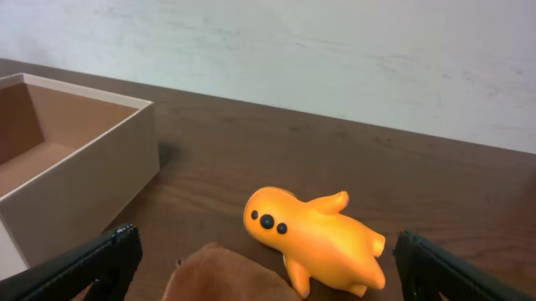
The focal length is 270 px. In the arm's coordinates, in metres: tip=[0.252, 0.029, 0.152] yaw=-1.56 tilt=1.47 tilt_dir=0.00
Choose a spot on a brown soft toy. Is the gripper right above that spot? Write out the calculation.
Brown soft toy: pixel (216, 276)
Where the gripper would land: below the image
Error right in the image ≈ -0.026 m
Error up in the image ≈ 0.057 m
Image right, in the arm's axes = (cos(yaw), sin(yaw)) = (cos(-1.56), sin(-1.56)) = (0.011, -1.000)
Image up, in the arm's axes = (-sin(yaw), cos(yaw)) = (1.000, 0.011)
Move = error right × image right + error up × image up = -0.026 × (0.011, -1.000) + 0.057 × (1.000, 0.011) = (0.057, 0.027) m
New position = tip + move = (0.252, 0.029) + (0.057, 0.027) = (0.309, 0.056) m
Distance to move = √(0.057² + 0.027²) = 0.063 m
Lined up (within 0.02 m)? 0.063 ≥ 0.02, so no
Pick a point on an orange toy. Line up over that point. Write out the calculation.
Orange toy: pixel (328, 245)
Where the gripper would land: below the image
Error right in the image ≈ 0.064 m
Error up in the image ≈ 0.097 m
Image right, in the arm's axes = (cos(yaw), sin(yaw)) = (cos(-1.56), sin(-1.56)) = (0.011, -1.000)
Image up, in the arm's axes = (-sin(yaw), cos(yaw)) = (1.000, 0.011)
Move = error right × image right + error up × image up = 0.064 × (0.011, -1.000) + 0.097 × (1.000, 0.011) = (0.098, -0.063) m
New position = tip + move = (0.252, 0.029) + (0.098, -0.063) = (0.350, -0.034) m
Distance to move = √(0.098² + (-0.063)²) = 0.117 m
Lined up before moving (within 0.02 m)? 0.117 ≥ 0.02, so no
